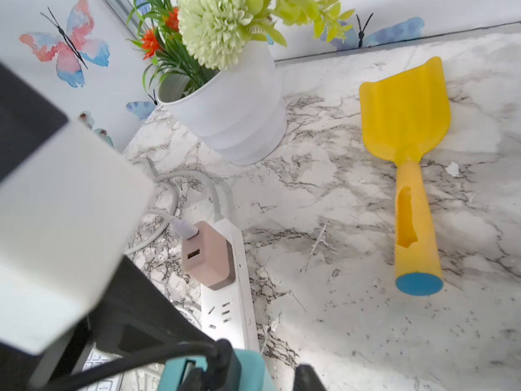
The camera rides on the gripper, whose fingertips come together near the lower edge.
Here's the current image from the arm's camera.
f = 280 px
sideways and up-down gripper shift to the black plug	6 millimetres left; 2 millimetres up
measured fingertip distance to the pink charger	133 millimetres
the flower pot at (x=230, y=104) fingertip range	240 millimetres
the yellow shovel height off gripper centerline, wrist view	34 millimetres up
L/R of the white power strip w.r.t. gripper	Left
